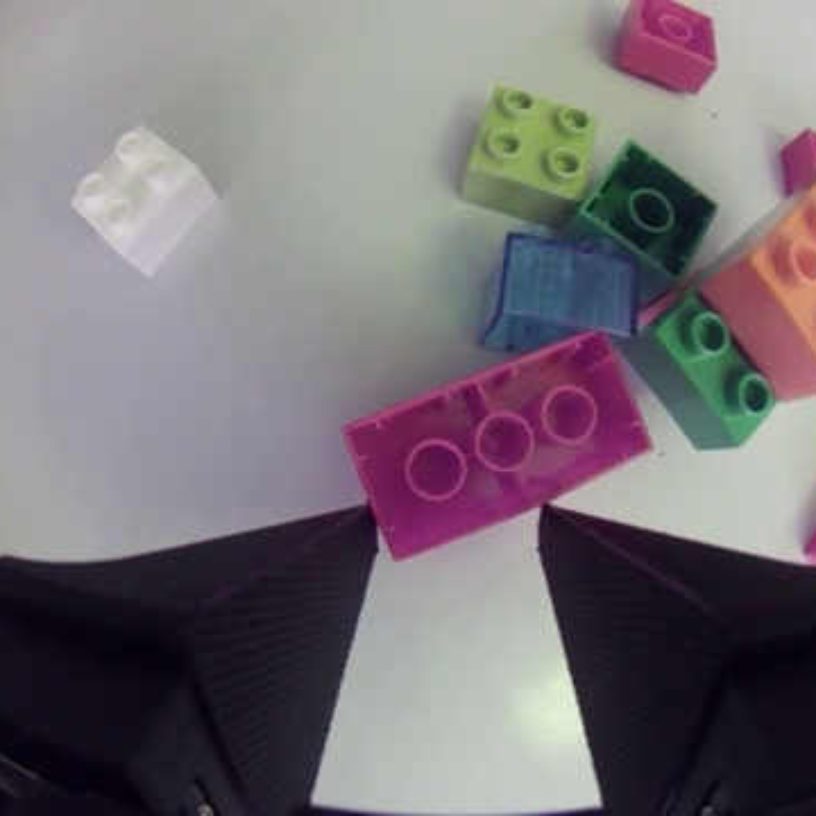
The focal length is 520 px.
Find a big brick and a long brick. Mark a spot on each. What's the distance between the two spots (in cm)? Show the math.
Big brick: at (814, 270), depth ≈ 7.8 cm
Long brick: at (497, 443), depth ≈ 10.6 cm
Gap in the image plane ≈ 6.7 cm
Depth gap = 10.6 − 7.8 = 2.8 cm
Total distance = √(gap in the image plane² + depth gap²) = √(6.7² + 2.8²) = 7.3 cm
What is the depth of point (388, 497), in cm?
10.4
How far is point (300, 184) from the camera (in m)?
0.137
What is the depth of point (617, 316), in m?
0.110
